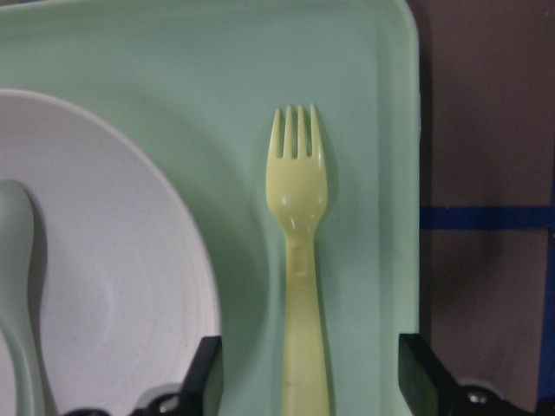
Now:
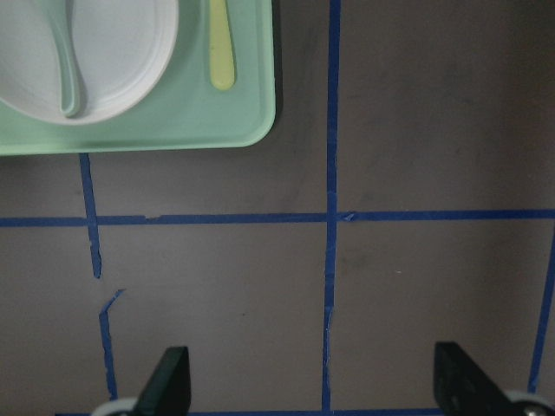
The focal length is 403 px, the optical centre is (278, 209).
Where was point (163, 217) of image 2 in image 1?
out of view
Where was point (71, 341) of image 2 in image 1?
out of view
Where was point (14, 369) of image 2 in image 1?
out of view
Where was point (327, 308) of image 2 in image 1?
out of view
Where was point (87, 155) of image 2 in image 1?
out of view
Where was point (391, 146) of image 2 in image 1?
out of view
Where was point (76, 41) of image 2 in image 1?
[44, 350]
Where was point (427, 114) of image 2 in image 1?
out of view
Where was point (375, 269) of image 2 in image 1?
out of view
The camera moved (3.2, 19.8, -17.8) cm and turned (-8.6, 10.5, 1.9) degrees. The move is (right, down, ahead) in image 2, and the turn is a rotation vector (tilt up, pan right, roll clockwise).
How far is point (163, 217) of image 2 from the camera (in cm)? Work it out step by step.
Match in image 1: out of view, so can't triangulate
Depth: about 41.1 cm
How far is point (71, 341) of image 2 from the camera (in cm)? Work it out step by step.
Match in image 1: out of view, so can't triangulate
Depth: about 44.4 cm
